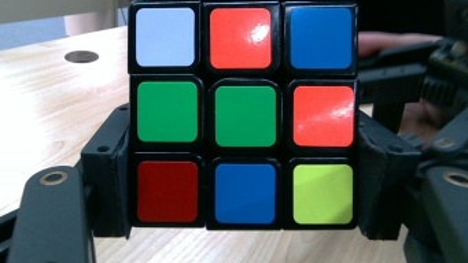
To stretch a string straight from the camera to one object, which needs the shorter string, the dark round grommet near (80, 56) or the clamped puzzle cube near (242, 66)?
The clamped puzzle cube.
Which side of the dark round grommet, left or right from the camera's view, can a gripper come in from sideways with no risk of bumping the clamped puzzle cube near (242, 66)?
Left.
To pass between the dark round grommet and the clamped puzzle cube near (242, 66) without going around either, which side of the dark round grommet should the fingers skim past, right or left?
Right.
